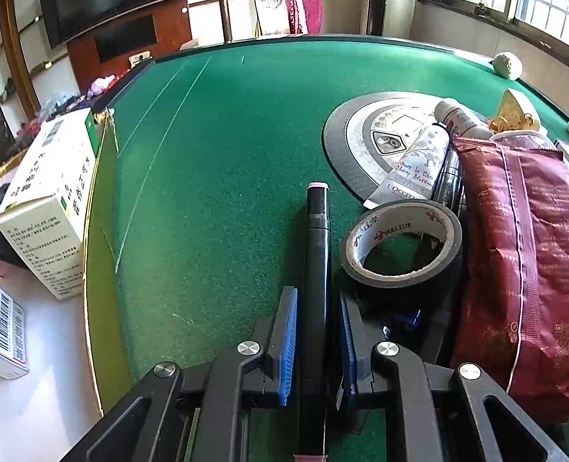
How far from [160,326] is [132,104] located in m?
0.320

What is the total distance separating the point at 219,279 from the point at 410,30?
6.422 ft

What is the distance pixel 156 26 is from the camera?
1.358 m

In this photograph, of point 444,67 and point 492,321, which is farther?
point 444,67

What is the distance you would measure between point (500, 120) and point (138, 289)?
290 millimetres

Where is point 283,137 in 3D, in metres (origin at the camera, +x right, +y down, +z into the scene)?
(-0.002, -0.076, 0.215)

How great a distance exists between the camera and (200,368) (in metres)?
0.075

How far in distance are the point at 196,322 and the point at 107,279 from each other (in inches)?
2.30

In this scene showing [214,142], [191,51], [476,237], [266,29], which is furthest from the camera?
[266,29]

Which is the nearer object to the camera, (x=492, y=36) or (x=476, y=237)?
(x=476, y=237)

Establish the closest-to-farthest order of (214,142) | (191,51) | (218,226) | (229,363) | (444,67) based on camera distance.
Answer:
(229,363), (218,226), (214,142), (444,67), (191,51)

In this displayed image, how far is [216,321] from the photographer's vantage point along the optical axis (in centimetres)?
12.5

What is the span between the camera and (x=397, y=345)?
7.4 centimetres

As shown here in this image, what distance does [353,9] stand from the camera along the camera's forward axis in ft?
4.501

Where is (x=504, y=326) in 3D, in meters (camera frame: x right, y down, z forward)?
(0.082, 0.037, 0.074)

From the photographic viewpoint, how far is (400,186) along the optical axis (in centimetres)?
16.2

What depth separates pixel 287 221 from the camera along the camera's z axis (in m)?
0.160

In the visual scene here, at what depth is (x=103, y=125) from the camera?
182mm

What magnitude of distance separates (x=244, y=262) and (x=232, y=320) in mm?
33

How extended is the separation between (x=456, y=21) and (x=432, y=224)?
1.770 meters

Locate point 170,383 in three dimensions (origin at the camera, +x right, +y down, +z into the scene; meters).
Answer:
(-0.033, 0.042, 0.063)

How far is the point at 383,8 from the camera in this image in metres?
1.175

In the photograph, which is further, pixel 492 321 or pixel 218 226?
pixel 218 226
